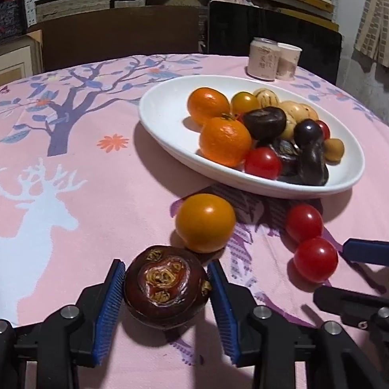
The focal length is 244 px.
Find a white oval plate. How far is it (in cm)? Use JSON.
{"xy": [165, 120], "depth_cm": 25.7}
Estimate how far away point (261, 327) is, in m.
0.070
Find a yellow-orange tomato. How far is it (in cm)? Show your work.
Position in the image: (205, 223)
Opposite edges: (177, 209), (231, 236)
Apparent size = √((231 - 177)² + (236 - 209)²) = 60 px
Actual size ≈ 3.7 cm
Distance = focal length × actual size / apparent size = 244 × 3.7 / 60 = 15.0 cm
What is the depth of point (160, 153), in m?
0.233
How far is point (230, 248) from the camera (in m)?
0.164
